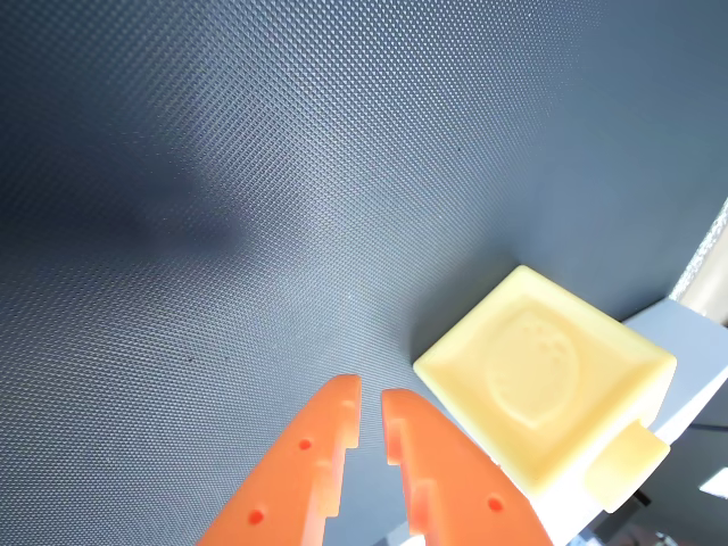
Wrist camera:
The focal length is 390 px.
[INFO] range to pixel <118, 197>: 124 mm
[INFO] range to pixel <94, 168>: 117 mm
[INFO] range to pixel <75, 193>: 118 mm
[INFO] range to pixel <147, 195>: 128 mm
